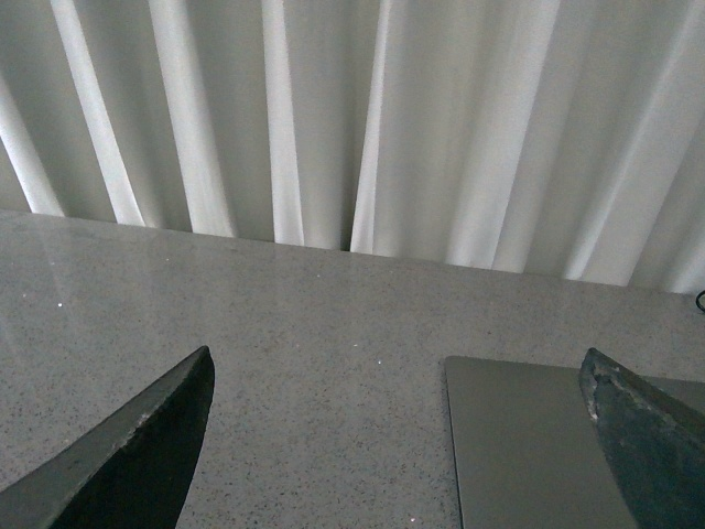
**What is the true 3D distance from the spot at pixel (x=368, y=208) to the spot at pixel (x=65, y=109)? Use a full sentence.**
The actual distance between the spot at pixel (x=368, y=208) and the spot at pixel (x=65, y=109) is close to 509 mm.

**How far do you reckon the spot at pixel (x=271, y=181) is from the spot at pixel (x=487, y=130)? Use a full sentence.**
The segment joining the spot at pixel (x=271, y=181) and the spot at pixel (x=487, y=130) has a length of 331 mm.

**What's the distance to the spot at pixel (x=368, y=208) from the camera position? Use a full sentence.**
The distance between the camera and the spot at pixel (x=368, y=208) comes out to 669 mm.

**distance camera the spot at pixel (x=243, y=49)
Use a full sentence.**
The camera depth at the spot at pixel (x=243, y=49) is 593 mm.

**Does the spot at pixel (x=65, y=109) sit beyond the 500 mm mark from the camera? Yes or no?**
Yes.

